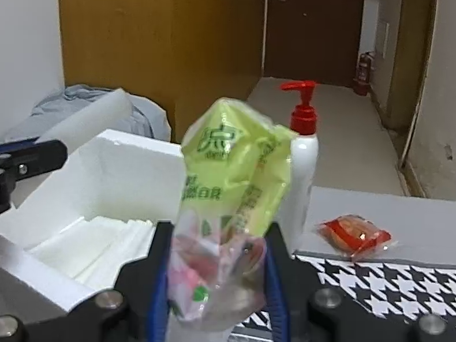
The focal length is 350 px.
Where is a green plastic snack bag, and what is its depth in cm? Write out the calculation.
Position in the image: (238, 156)
Endpoints: (180, 210), (271, 221)
Span in pixels = √((271 - 180)² + (221 - 210)²) = 92 px
Physical span ≈ 2.8 cm
Distance from the camera = focal length · physical span / span in pixels = 350 · 2.8 / 92 = 10.7 cm
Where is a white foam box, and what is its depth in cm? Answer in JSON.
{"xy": [122, 176], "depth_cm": 31.0}
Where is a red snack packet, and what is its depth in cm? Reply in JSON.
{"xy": [350, 233], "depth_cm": 39.7}
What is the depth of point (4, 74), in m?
1.217
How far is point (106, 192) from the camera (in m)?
0.326
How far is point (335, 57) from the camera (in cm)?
362.9
